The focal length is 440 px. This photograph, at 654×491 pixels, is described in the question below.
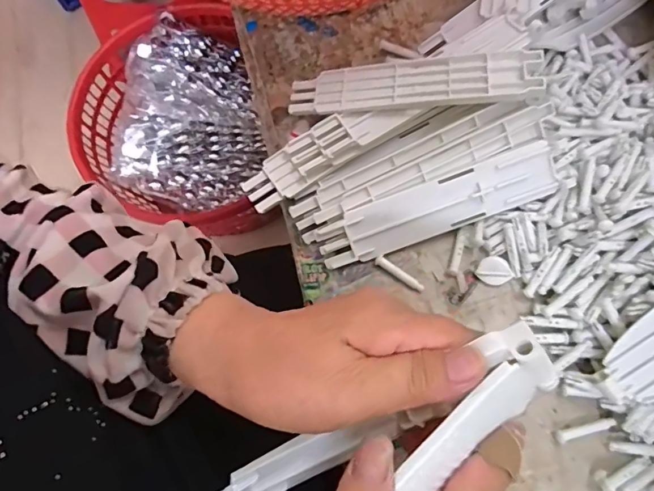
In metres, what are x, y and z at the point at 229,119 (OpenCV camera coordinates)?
(-0.202, -0.261, 0.926)

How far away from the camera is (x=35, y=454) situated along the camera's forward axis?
0.17 meters

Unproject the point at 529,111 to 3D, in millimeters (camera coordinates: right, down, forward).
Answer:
(142, -94, 312)

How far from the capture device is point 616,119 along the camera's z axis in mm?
320

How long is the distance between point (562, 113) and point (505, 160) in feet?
0.26

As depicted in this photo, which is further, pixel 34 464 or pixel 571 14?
pixel 571 14

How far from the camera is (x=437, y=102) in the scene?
1.052ft

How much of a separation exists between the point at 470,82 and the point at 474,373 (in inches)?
8.77

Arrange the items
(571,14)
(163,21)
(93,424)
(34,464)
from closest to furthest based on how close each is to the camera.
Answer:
(34,464) < (93,424) < (571,14) < (163,21)

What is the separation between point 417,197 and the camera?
314mm

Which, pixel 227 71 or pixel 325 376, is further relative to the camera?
pixel 227 71

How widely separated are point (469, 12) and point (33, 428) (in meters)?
0.41

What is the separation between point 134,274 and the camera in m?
0.20

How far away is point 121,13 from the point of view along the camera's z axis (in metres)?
1.06

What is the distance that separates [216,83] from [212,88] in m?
0.01

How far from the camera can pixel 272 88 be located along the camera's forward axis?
0.39m

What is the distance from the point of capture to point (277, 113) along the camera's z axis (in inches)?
14.74

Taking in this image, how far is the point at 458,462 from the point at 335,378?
0.06 metres

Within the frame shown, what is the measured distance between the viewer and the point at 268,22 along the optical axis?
403 millimetres

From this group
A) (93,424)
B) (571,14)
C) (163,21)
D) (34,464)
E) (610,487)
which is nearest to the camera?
(34,464)

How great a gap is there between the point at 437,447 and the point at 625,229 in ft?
0.73

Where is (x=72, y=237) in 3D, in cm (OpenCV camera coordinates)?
(-12.4, -0.4, 21.7)
